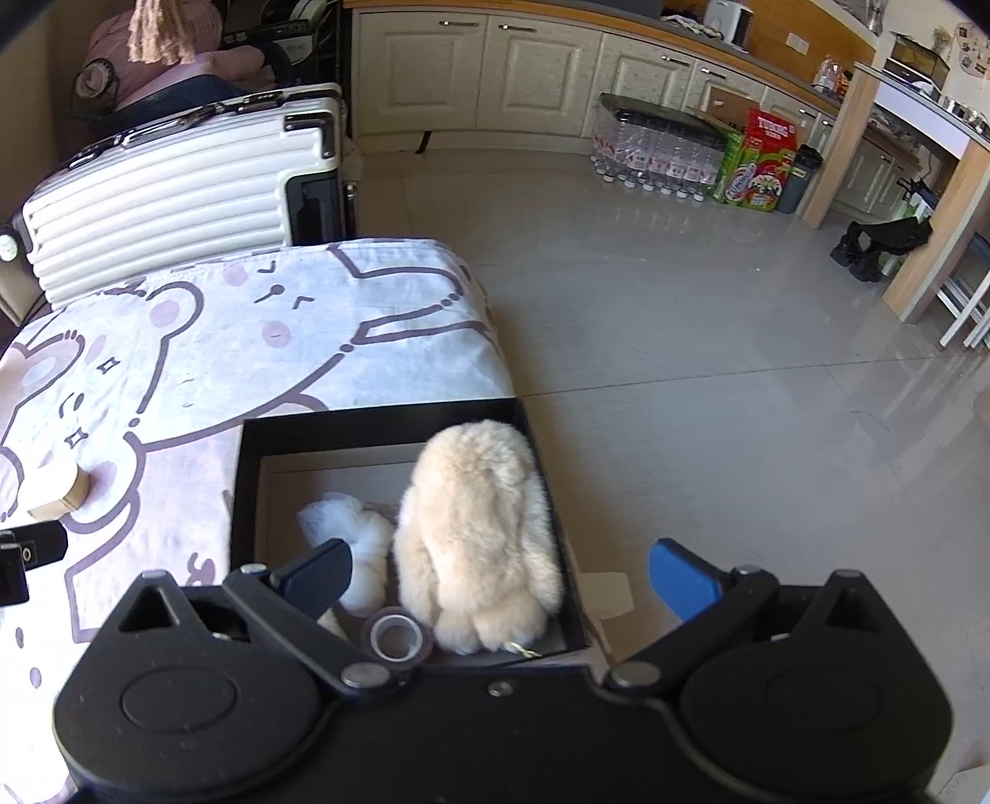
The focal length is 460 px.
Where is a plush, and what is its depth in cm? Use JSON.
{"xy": [480, 532], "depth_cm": 25.7}
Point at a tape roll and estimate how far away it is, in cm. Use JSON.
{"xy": [400, 637], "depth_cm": 25.8}
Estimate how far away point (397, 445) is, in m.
0.344
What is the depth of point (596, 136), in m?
1.200
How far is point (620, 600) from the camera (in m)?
0.354
